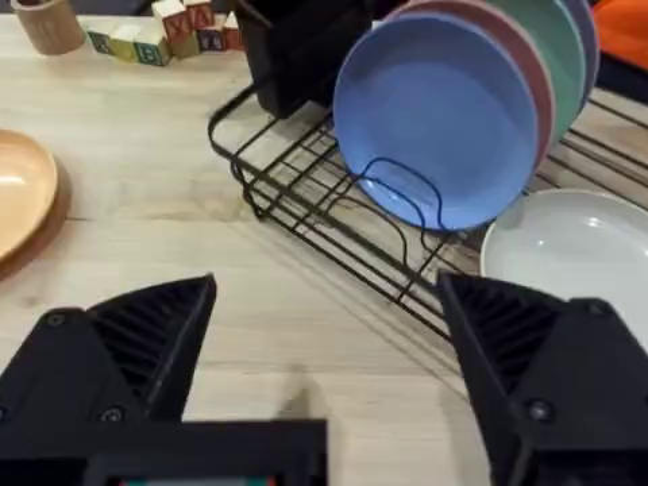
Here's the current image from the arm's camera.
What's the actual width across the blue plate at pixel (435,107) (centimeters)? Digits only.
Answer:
17.4
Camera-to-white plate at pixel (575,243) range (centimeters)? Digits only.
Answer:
42.0
